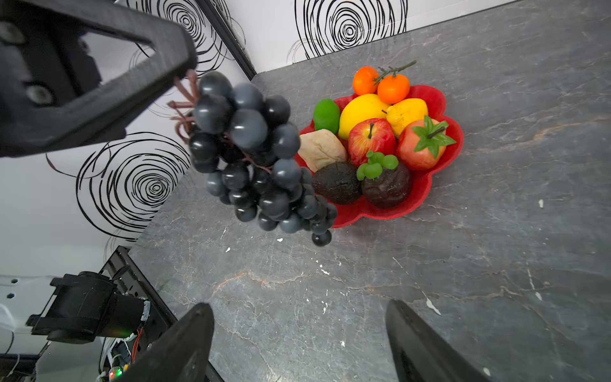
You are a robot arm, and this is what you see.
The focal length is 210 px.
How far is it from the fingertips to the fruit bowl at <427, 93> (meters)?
0.335 meters

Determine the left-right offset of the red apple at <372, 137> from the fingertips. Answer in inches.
4.0 inches right

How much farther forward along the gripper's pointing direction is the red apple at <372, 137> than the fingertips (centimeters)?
22.4 centimeters

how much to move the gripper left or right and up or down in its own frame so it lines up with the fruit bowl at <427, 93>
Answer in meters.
0.189 meters right and 0.065 meters up

